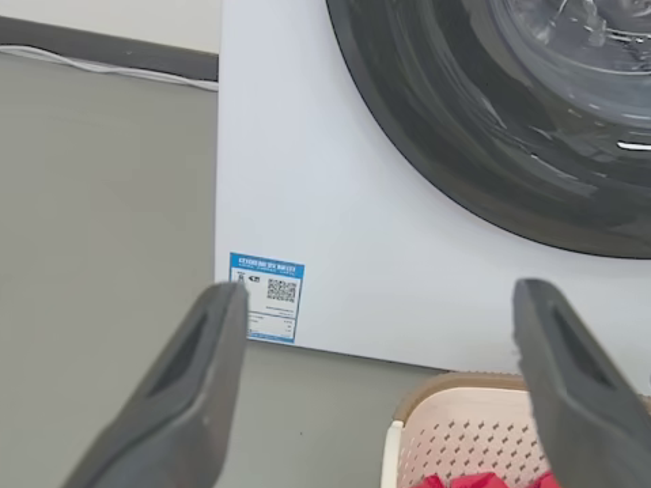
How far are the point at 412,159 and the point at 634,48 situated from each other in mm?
200

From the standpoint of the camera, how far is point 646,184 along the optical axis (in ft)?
1.74

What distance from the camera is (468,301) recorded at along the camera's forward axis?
2.187ft

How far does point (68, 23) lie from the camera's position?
122.8 cm

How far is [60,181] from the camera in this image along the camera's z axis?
0.95 metres

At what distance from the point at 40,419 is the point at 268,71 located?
39.8 centimetres

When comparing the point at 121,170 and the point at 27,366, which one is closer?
the point at 27,366

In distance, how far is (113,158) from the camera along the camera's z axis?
3.302ft

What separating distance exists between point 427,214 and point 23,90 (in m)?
0.80

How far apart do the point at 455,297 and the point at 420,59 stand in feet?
0.87

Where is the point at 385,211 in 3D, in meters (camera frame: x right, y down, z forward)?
(0.057, -0.030, 0.613)

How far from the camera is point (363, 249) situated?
0.65m

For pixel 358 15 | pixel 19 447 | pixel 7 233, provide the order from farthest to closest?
pixel 7 233 > pixel 19 447 > pixel 358 15

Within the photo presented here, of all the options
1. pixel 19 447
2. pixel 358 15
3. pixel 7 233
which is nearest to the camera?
pixel 358 15

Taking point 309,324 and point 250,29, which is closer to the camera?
point 250,29

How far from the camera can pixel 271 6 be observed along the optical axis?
1.666ft

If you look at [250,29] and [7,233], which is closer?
[250,29]

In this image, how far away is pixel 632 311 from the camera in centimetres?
64.0

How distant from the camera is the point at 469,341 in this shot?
704 mm

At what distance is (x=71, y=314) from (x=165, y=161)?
32.4cm

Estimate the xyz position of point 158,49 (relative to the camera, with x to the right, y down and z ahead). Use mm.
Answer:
(-292, -347, 1227)

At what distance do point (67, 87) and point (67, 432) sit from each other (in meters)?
0.68

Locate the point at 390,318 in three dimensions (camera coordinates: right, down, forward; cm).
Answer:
(7.1, 7.9, 70.1)
